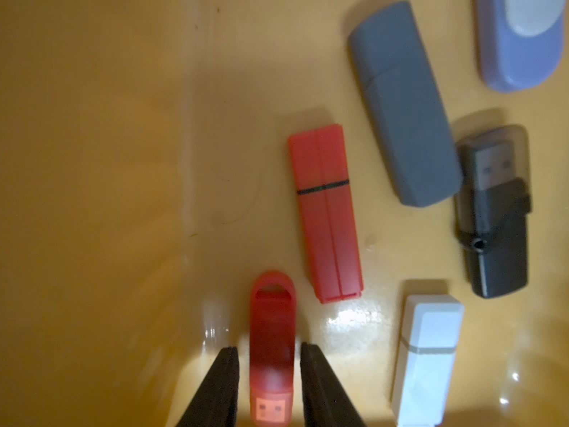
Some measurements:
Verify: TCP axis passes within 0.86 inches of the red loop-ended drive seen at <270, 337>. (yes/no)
Yes
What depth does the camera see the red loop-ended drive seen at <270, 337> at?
About 3.6 inches
